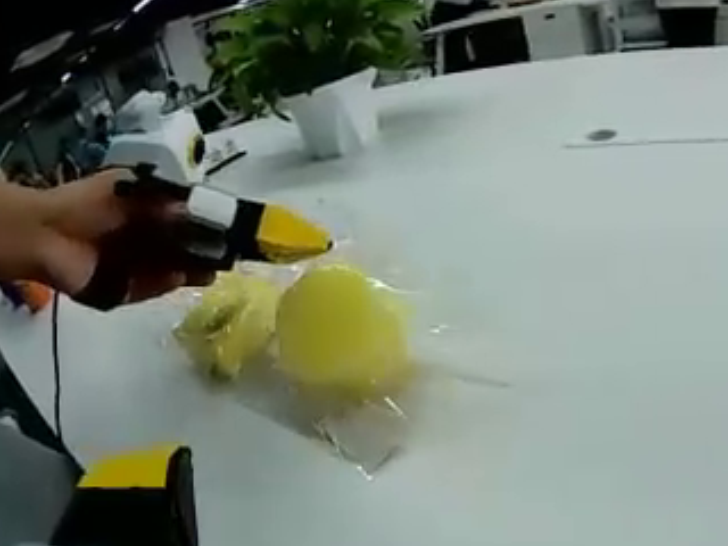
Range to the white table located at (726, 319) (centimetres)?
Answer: approx. 23.3 cm
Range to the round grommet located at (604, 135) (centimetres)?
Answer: approx. 52.5 cm
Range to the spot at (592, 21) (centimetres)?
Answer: approx. 261.5 cm
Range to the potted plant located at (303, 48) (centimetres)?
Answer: approx. 70.7 cm
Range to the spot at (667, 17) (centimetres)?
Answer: approx. 196.5 cm
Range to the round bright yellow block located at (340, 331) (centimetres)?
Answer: approx. 29.2 cm
